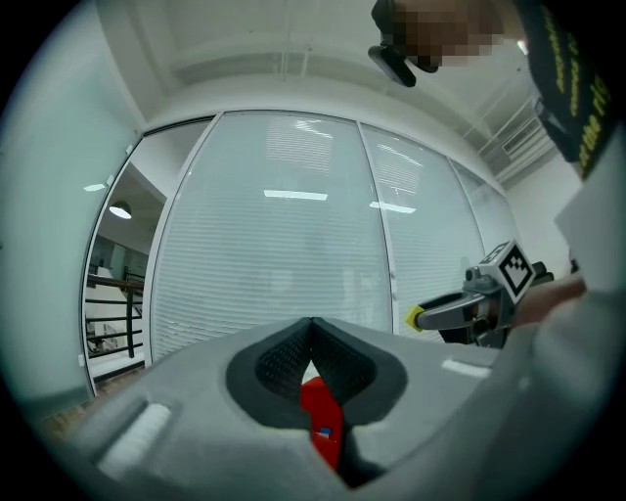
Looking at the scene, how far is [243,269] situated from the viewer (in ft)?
1.764

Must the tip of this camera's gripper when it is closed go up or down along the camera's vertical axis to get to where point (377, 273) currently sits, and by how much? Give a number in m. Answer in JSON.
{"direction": "down", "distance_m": 0.063}

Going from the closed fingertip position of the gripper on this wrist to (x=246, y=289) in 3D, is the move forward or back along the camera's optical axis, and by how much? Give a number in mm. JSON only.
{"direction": "forward", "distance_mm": 411}

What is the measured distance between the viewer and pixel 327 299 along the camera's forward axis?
555 millimetres

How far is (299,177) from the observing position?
2.267 feet

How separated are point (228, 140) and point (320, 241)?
837 millimetres

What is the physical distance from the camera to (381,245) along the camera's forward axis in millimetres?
656

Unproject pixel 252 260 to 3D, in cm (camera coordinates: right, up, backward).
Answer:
(-23.8, -5.4, -55.3)

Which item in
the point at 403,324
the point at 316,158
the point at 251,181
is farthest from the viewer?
the point at 316,158

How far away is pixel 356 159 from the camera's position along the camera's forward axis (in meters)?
0.791

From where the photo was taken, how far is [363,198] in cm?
71.5

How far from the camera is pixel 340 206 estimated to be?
2.225 ft

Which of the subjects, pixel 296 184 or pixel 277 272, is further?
pixel 296 184

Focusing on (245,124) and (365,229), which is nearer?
(365,229)

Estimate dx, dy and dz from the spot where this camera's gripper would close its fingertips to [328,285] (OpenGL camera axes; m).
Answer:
(0.052, -0.098, -0.461)

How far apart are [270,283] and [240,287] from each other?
119 mm

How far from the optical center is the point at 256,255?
0.560 metres

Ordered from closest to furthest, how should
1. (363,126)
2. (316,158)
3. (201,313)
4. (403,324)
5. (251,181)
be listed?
(201,313), (403,324), (251,181), (316,158), (363,126)

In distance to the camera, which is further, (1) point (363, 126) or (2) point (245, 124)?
(1) point (363, 126)

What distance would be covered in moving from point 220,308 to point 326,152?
0.947 m

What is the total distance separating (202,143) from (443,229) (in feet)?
5.299

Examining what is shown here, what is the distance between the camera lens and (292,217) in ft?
2.057

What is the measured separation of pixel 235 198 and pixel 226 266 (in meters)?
0.315

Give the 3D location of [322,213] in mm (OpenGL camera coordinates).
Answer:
(41, 152, -653)

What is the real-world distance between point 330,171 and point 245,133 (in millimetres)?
603

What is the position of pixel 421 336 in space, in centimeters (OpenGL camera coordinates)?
(52.3, -43.2, -55.3)

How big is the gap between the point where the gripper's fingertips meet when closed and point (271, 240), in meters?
0.515
